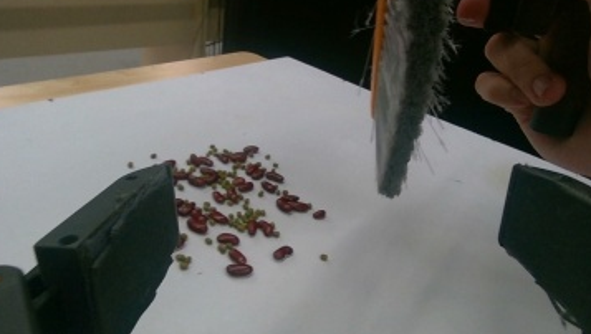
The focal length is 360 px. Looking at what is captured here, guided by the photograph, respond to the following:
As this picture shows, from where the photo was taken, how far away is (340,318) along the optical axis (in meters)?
0.214

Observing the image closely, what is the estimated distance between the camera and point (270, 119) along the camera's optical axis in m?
0.428

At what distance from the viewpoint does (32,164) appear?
0.286 m

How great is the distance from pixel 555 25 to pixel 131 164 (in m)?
0.307

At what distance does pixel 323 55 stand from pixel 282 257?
921mm

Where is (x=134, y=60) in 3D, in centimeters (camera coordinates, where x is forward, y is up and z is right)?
(156.9, 46.5, -69.9)

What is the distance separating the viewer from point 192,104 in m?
0.427

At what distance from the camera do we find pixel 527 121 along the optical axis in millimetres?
219

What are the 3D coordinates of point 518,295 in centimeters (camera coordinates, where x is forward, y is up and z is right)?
(25.3, -9.3, 16.1)

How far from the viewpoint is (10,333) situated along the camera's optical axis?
46 mm

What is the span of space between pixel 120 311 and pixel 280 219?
0.217m

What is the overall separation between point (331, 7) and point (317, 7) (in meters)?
0.065

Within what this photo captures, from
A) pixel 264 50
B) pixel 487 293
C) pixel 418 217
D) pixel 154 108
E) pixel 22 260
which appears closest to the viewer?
pixel 22 260

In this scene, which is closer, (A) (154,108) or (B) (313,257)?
(B) (313,257)

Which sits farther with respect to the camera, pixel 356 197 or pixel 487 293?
pixel 356 197

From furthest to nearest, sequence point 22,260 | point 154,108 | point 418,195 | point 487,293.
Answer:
point 154,108 > point 418,195 > point 487,293 > point 22,260

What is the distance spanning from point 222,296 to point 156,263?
0.477 feet

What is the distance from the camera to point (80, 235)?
0.197 feet

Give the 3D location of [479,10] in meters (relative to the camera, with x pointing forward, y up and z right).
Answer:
(0.199, 0.087, 0.103)

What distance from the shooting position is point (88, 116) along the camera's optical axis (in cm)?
36.4

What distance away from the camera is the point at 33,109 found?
0.358 meters

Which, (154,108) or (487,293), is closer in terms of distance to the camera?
(487,293)

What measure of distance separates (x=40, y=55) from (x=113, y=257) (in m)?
1.605
